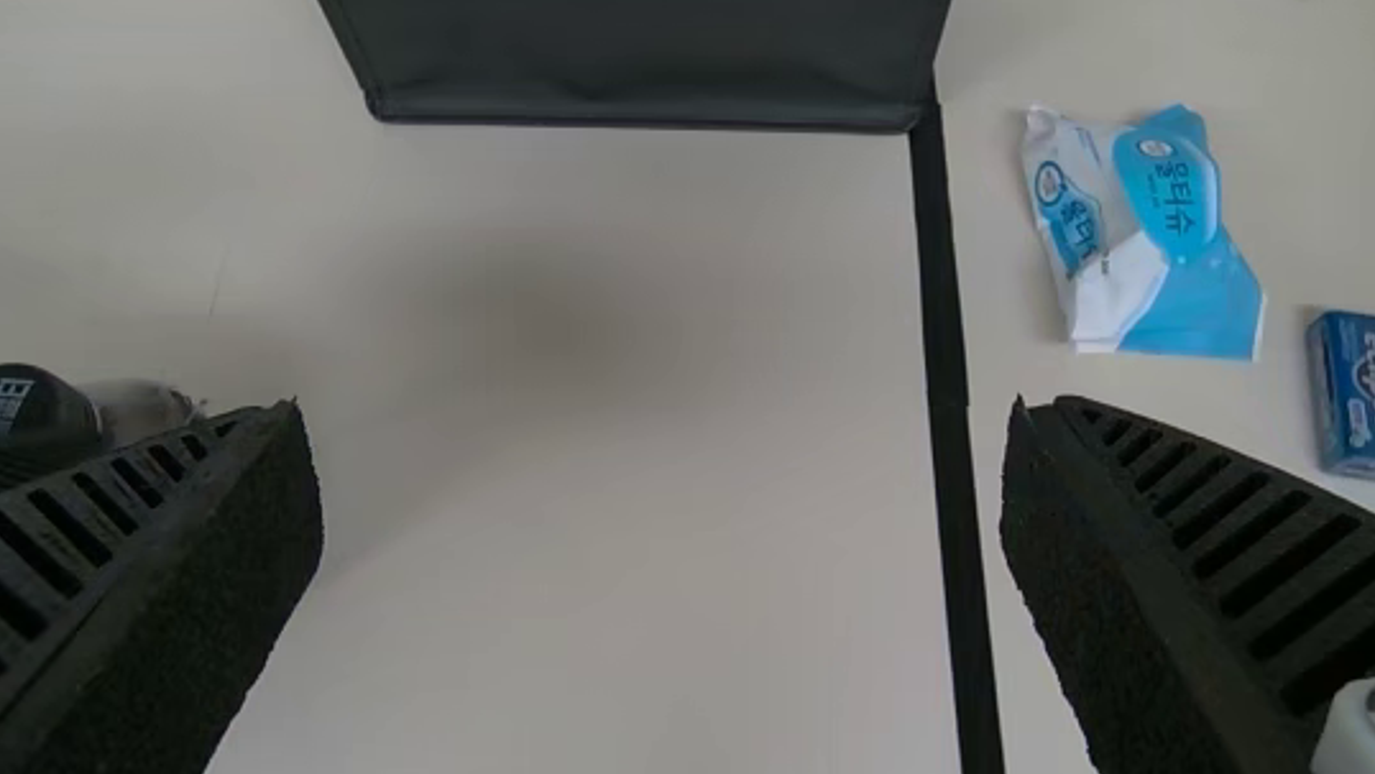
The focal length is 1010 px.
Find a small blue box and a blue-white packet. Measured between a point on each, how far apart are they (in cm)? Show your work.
Small blue box: at (1363, 384), depth ≈ 45.8 cm
Blue-white packet: at (1153, 277), depth ≈ 44.5 cm
Offset in the image plane ≈ 11.4 cm
Depth offset = 45.8 - 44.5 = 1.3 cm
Total distance = sqrt(offset in the image plane^2 + depth offset^2) = sqrt(11.4^2 + 1.3^2) = 11.5 cm
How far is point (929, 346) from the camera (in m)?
0.48
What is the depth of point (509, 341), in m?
0.48
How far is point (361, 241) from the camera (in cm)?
50.0
